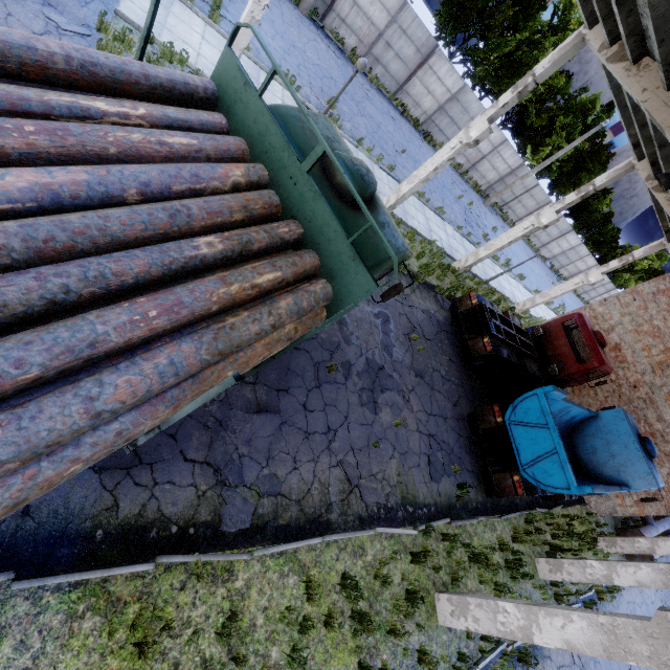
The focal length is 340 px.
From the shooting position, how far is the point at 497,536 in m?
10.5

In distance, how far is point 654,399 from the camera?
16.0 metres

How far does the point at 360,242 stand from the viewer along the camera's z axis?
15.5ft

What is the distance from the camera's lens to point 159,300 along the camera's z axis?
2.50 metres

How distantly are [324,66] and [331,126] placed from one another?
14723 millimetres

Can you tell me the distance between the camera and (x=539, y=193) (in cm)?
2978

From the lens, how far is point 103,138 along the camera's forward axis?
8.84ft

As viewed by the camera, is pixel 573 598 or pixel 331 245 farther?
pixel 573 598

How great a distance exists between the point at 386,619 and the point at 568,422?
10.4 metres

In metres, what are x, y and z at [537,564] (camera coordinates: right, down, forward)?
(6.94, 7.87, 11.48)

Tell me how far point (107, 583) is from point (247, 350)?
393 cm

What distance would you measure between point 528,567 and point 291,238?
526 inches

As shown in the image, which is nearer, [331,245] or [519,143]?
[331,245]

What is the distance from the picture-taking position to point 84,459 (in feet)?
7.11

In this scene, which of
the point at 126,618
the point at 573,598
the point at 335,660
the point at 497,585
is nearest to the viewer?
the point at 126,618

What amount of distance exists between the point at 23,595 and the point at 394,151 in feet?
68.5

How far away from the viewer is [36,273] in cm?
208

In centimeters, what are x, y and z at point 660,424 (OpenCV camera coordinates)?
(1518, 418, 1565)

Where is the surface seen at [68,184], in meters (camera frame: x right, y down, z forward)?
(-1.92, -1.08, 2.41)

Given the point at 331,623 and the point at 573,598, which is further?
the point at 573,598

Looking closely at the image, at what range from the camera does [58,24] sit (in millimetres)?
7129

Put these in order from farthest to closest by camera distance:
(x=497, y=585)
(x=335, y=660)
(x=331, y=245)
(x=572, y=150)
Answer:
(x=572, y=150) > (x=497, y=585) > (x=335, y=660) > (x=331, y=245)

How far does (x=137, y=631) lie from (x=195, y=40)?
14.3 meters
